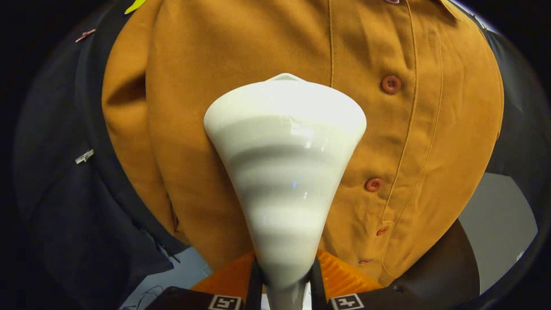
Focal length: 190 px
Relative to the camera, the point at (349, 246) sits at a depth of 6 in.
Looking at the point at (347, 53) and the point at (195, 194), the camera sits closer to the point at (347, 53).
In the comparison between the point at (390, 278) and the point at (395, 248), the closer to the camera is the point at (395, 248).
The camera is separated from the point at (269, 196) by 4 in.
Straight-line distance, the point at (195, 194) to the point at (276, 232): 3 in.
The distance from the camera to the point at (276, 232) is 4 in.
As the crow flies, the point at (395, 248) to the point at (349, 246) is 3 in.
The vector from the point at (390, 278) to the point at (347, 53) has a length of 14 in.
